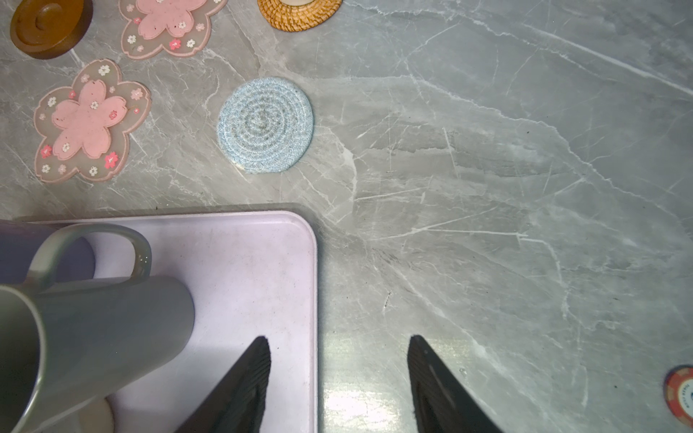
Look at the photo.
[INFO] the grey-blue woven coaster seen at x=265, y=116 forward distance from tips along the gripper's axis (inches): 8.4
[INFO] TCP move to the rattan coaster seen at x=290, y=18 (L/R, U/D, F/B) (inches): left: 2.1, up: 5.7 and forward: 11.3
[INFO] in-plane offset from the tool axis to the grey-blue woven coaster seen at x=265, y=116 (inches): left: 2.9 and up: 2.1
